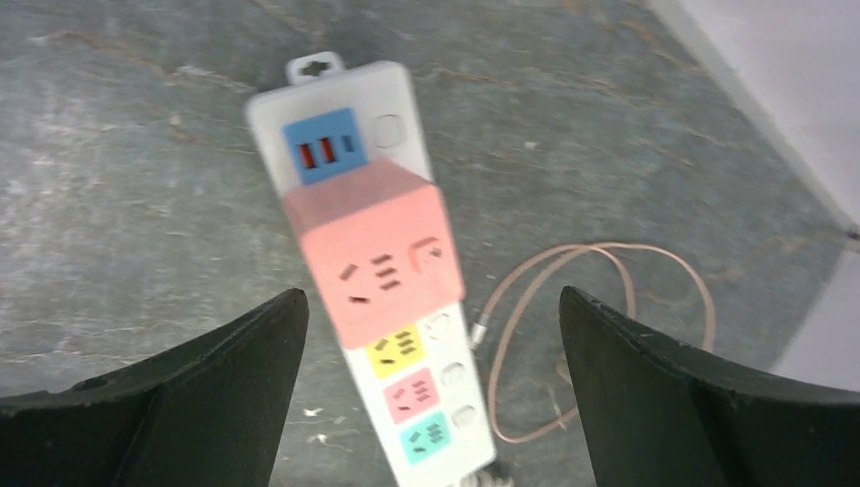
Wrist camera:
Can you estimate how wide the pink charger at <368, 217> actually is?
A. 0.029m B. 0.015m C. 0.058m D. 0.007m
C. 0.058m
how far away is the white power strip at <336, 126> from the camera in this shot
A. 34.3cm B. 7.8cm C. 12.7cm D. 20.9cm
D. 20.9cm
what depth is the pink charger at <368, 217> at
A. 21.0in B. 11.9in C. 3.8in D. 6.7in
D. 6.7in
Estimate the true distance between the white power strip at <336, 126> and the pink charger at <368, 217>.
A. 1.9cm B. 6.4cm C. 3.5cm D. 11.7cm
B. 6.4cm
